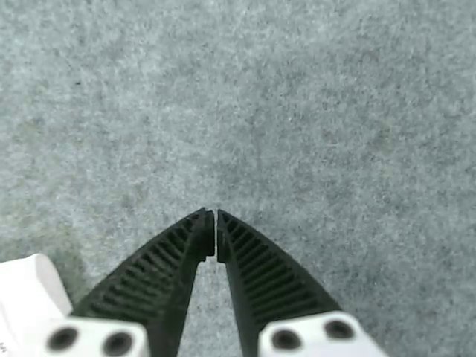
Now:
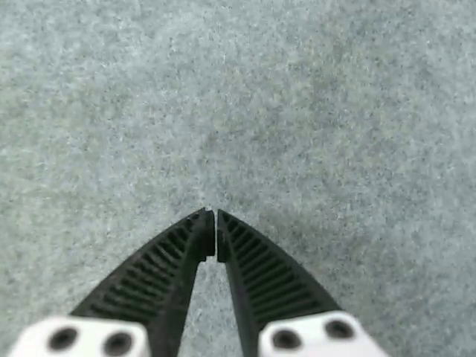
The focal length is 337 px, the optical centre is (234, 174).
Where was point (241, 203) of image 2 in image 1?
[397, 208]
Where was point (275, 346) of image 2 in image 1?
on the gripper
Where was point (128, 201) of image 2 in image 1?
[284, 185]
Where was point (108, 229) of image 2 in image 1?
[260, 209]
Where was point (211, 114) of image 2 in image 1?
[387, 110]
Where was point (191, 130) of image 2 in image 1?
[362, 123]
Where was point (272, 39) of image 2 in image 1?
[466, 43]
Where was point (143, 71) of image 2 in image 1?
[325, 50]
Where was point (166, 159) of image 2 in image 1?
[330, 148]
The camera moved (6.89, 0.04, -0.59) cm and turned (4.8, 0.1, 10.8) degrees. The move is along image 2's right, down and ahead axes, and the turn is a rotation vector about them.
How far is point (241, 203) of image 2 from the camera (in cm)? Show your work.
Same point in image 1: (397, 208)
Lens distortion: small
With the camera's turn undone = (397, 208) rotated by (-4.8, -0.1, -10.8) degrees = (404, 205)
Shift in x = 404 − 241 = 163 px
Pixels from centre = 404 − 234 = 170 px
Depth = (focal length × move right − pixels from centre × move ahead) ÷ shift = (337 × 6.89 − 170 × (-0.59)) ÷ 163 = (2321.93 − (-100.3)) ÷ 163 = 2422.23 ÷ 163 = 14.9 cm
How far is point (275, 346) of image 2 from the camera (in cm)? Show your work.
Same point in image 1: it moves with the camera, so can't triangulate
Depth by eye ≈ 7.3 cm
